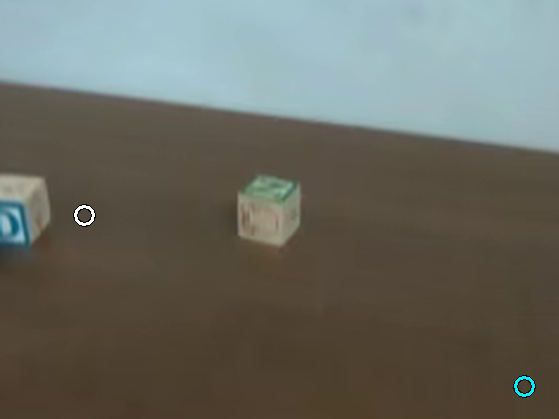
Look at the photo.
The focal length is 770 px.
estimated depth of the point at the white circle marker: 508 millimetres
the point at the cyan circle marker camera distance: 367 millimetres
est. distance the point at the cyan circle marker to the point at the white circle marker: 293 millimetres
